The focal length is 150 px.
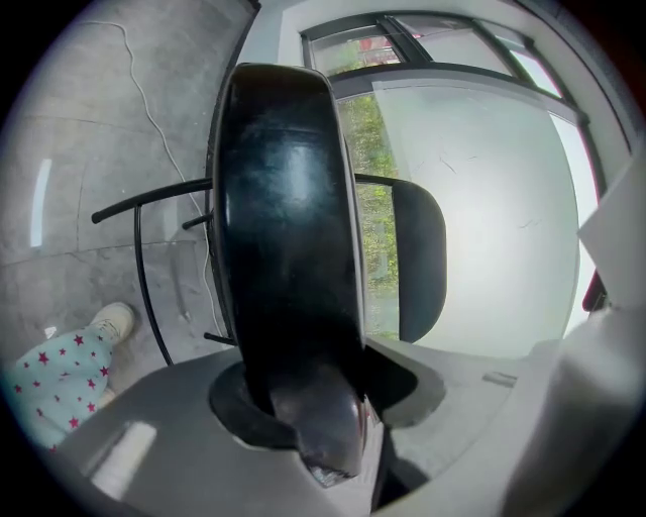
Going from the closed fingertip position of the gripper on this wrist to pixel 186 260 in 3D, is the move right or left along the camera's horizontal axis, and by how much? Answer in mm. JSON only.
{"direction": "left", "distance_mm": 697}

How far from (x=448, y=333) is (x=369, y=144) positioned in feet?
3.310

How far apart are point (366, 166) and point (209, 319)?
112.8cm

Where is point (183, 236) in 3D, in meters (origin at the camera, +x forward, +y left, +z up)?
(0.592, 0.703, 0.112)

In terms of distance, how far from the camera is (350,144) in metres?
0.664

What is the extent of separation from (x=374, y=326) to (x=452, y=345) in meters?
0.429

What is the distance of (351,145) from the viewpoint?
663 millimetres

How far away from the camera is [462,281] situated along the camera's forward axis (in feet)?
1.786

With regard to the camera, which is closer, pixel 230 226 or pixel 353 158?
pixel 230 226

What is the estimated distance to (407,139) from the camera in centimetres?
54.7

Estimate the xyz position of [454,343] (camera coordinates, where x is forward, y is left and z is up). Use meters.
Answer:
(0.573, -0.656, -0.428)

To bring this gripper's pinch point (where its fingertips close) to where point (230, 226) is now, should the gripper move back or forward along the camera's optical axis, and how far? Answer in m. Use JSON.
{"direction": "back", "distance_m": 0.051}

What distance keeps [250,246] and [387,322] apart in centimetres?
81.9

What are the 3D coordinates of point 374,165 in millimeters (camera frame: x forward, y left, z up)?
(641, -239, 450)

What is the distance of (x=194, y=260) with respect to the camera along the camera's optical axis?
640 millimetres

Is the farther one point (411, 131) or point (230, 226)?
point (411, 131)

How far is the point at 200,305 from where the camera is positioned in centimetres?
64.3

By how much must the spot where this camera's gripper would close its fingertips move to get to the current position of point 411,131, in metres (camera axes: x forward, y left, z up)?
(0.423, -0.397, 0.653)

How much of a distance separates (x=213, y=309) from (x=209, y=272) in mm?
206

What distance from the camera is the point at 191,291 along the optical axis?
613 mm

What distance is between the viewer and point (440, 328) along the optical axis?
594 millimetres

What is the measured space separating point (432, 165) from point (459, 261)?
0.442 meters

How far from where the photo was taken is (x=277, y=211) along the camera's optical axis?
62mm

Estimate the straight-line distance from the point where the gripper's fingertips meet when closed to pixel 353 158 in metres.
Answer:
0.801
